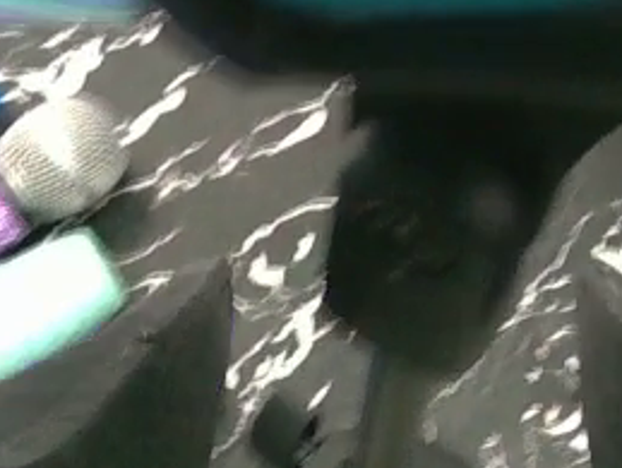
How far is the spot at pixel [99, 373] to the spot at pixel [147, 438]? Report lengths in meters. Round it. Best guess: 0.01 m.
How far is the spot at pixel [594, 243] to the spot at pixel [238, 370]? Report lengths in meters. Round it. Best guess: 0.16 m.
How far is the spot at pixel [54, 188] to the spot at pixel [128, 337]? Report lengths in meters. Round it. Best guess: 0.32 m.
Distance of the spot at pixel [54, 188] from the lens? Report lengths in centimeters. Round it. Around 42 cm.
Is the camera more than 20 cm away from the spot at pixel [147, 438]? No
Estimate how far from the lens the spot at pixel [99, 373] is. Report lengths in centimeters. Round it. 10 cm.
